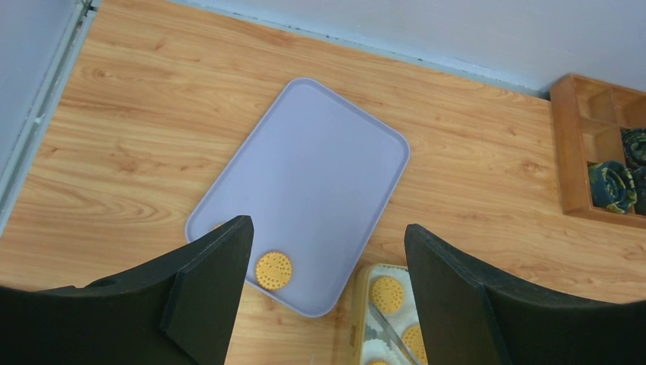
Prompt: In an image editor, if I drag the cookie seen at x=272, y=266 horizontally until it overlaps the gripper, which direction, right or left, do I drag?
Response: right

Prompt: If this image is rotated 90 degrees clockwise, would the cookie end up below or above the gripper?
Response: above

